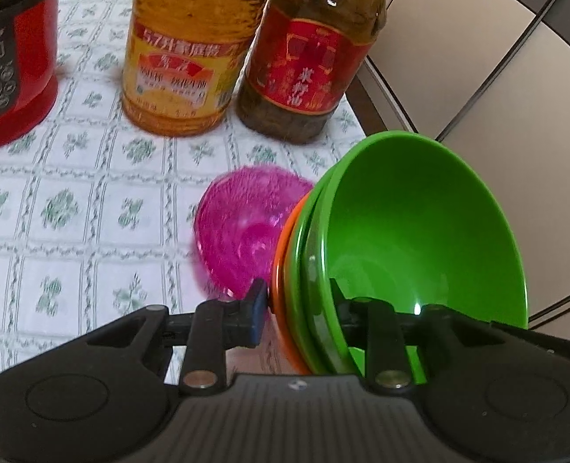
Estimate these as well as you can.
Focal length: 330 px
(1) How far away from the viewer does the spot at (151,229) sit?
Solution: About 338 mm.
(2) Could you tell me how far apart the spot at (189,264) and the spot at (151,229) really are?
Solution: About 59 mm.
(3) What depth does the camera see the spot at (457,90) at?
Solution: About 1188 mm.
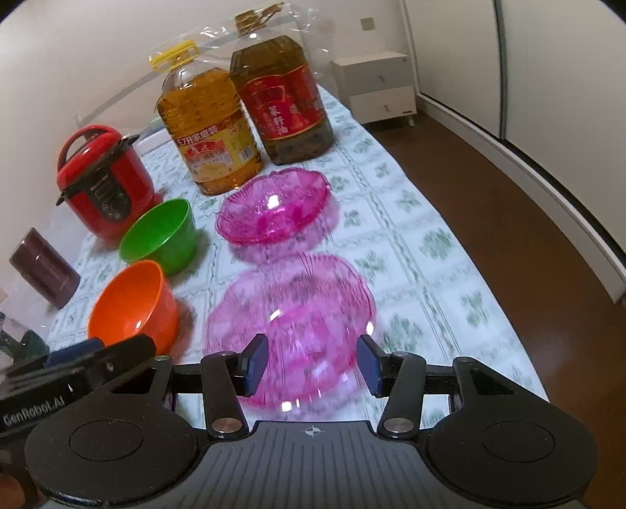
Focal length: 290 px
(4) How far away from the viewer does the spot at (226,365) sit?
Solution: About 92 mm.
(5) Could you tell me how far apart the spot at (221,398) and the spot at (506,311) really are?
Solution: About 940 mm.
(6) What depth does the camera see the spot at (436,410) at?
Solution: About 217 mm.
